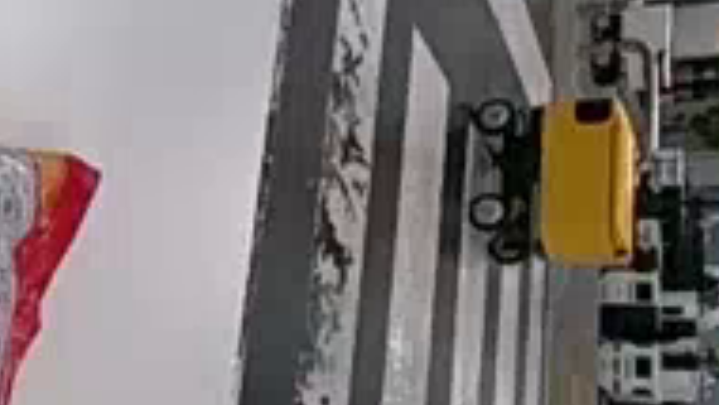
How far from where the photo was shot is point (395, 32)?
321.2 centimetres

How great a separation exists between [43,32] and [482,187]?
421.5cm

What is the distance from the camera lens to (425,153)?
3.529 m

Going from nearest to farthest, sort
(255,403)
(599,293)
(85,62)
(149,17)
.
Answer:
1. (85,62)
2. (149,17)
3. (255,403)
4. (599,293)

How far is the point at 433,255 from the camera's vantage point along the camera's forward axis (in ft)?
11.842

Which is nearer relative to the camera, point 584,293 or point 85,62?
point 85,62

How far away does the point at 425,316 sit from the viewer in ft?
11.386

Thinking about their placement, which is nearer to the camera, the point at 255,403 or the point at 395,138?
the point at 255,403

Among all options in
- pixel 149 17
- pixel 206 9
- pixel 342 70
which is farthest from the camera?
pixel 342 70

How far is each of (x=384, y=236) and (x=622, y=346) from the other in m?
6.241

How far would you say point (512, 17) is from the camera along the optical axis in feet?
17.681

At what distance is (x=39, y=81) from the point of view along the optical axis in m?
0.340

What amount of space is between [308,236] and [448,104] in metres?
1.664

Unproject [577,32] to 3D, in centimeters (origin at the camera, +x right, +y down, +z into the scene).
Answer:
(173.5, -138.9, 717.2)

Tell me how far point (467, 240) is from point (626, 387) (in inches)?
204.73

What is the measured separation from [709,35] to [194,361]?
14836mm

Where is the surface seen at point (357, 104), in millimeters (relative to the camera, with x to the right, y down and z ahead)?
(-17, -329, 2818)

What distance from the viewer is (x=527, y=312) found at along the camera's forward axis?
18.430ft

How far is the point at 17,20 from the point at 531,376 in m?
5.621

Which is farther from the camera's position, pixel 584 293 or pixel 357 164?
pixel 584 293

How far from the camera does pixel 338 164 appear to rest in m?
2.658

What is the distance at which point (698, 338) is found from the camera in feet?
29.933

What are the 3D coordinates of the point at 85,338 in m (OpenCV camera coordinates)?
(-0.126, 0.063, 0.363)
